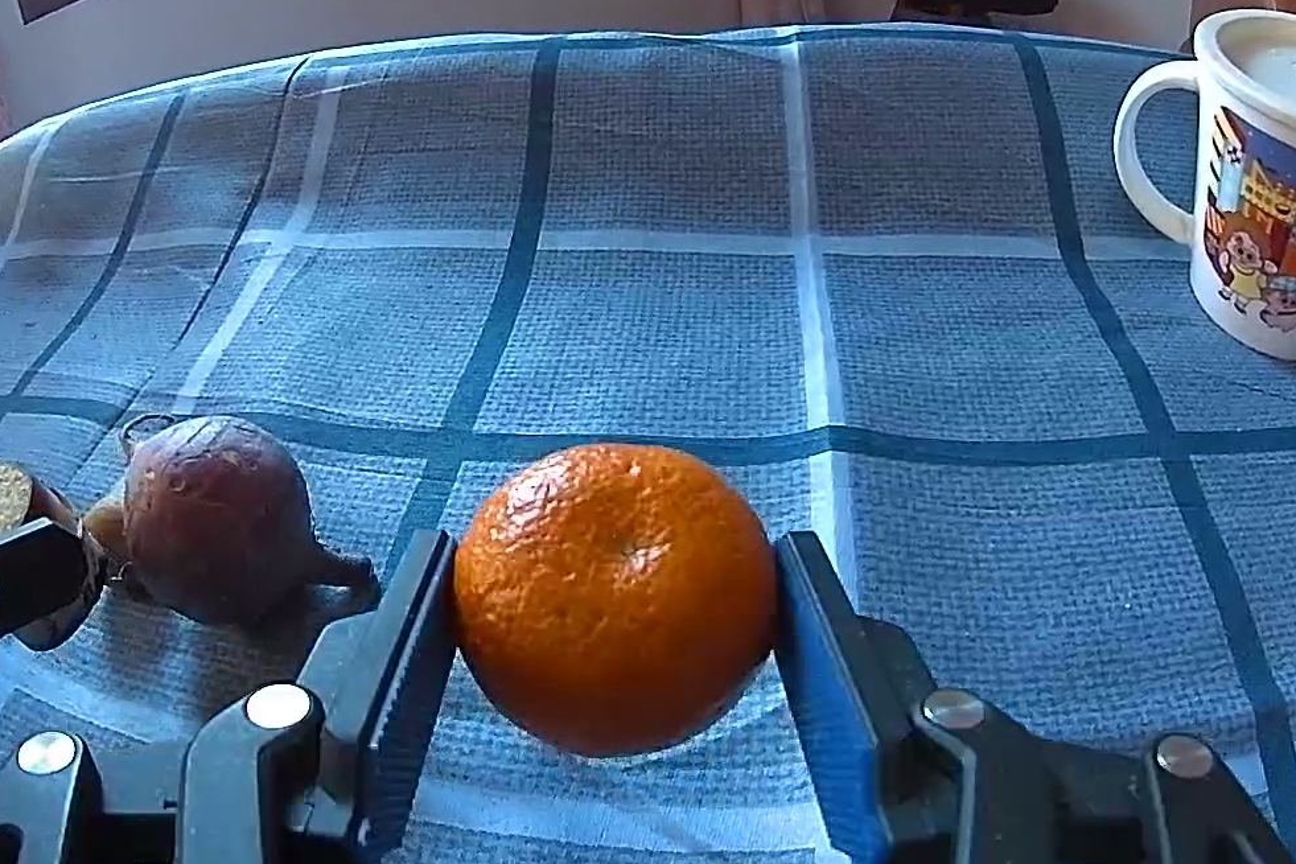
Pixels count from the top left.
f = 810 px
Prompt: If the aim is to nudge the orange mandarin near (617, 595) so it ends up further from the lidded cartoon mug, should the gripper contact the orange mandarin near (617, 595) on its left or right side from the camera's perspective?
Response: right

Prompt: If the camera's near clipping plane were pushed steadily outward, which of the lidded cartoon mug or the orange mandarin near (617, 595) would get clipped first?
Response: the orange mandarin

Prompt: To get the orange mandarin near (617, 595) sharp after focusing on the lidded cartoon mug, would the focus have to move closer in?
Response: yes

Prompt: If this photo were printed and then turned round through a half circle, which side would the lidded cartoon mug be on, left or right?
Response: left

